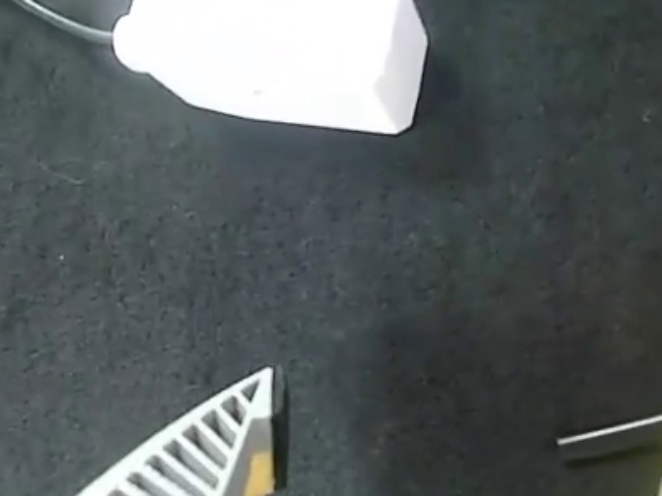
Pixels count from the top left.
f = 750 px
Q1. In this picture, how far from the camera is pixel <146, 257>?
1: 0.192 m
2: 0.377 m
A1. 1

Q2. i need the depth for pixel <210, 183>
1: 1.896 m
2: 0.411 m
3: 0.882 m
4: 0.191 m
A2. 4

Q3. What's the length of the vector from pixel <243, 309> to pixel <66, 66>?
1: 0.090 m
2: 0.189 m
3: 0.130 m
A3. 1

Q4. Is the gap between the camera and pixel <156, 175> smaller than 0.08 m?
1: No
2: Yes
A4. 1

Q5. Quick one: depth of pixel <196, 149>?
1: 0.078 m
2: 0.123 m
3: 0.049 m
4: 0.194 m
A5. 4

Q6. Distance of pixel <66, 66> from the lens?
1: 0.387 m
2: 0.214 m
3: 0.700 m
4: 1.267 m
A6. 2

